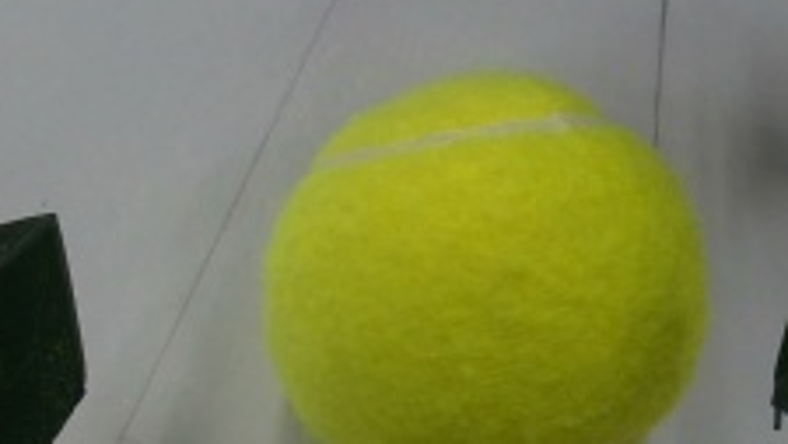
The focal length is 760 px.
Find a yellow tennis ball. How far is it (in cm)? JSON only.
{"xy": [488, 291], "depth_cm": 8.9}
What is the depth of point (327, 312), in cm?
9.8
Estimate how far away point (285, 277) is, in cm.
10.5
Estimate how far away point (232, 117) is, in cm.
17.9
